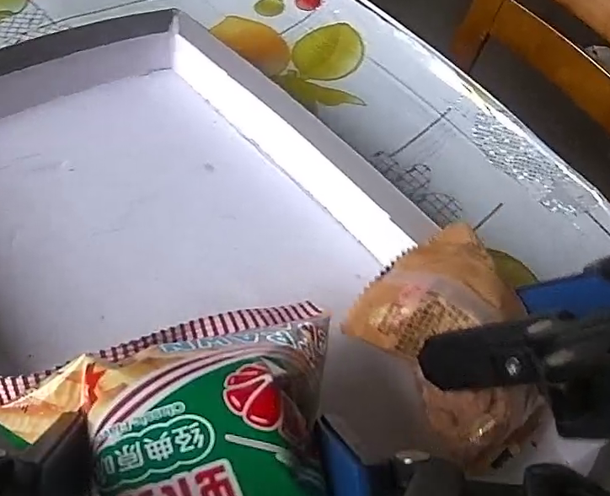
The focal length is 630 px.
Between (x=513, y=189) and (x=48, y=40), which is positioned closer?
(x=48, y=40)

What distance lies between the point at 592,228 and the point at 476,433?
179 mm

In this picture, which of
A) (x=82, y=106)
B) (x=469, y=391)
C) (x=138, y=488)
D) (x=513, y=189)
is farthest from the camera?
(x=513, y=189)

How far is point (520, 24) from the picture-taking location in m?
0.905

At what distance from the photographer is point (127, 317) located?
0.761ft

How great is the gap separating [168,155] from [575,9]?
31.57 inches

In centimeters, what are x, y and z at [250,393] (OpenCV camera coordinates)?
(-1.2, 3.2, 13.5)

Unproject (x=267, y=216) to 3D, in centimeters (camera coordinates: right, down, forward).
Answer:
(-1.7, -1.4, 28.6)

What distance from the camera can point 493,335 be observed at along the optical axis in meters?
0.172

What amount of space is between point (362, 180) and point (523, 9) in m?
0.775

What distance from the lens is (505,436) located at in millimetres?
193

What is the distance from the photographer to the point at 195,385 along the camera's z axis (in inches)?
5.36

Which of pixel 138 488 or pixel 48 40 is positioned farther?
pixel 48 40

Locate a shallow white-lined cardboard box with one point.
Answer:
(100, 196)

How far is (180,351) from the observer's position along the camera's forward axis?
14.8cm

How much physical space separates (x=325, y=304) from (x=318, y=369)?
102 millimetres

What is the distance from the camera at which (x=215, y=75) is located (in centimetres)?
31.5

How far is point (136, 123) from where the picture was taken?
301 mm
